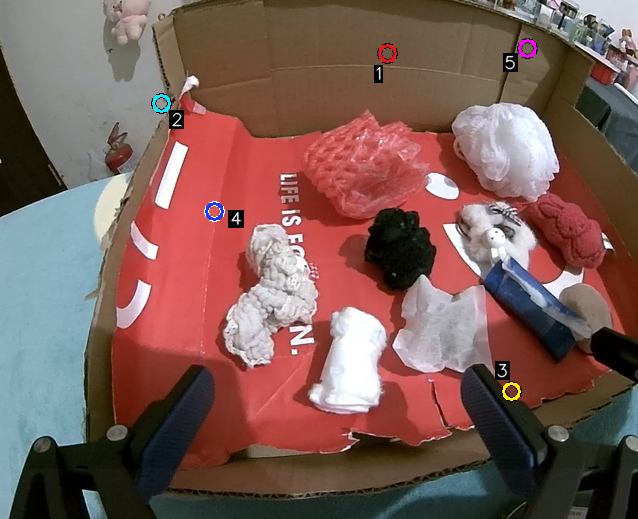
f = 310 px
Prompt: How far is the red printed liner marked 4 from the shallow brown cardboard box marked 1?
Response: 17.9cm

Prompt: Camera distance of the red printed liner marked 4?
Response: 18.7cm

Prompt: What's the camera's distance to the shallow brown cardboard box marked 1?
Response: 20.6cm

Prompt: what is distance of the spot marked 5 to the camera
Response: 18.5cm

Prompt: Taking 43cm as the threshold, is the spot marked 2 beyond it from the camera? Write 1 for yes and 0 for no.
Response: 1

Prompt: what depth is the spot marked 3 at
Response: 13.5cm

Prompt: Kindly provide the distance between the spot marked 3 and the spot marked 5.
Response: 28.0cm

